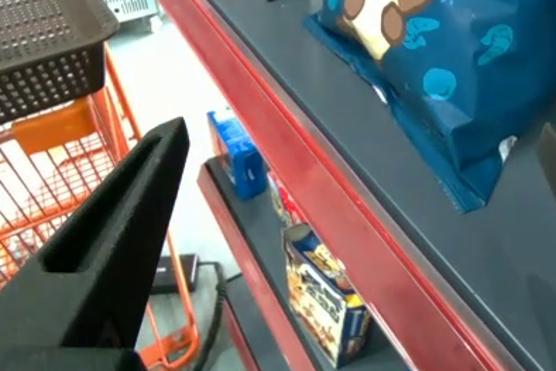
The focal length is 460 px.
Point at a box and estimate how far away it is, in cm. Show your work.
Position in the image: (328, 305)
Edges: (284, 238), (359, 351)
Span in the image = √((359 − 284)² + (351 − 238)²) = 136 px
Actual span ≈ 16.5 cm
Distance from the camera = focal length × actual span / span in the image = 460 × 16.5 / 136 = 55.8 cm
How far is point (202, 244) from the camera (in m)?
1.163
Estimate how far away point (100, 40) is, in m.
0.463
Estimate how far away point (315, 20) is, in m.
0.373
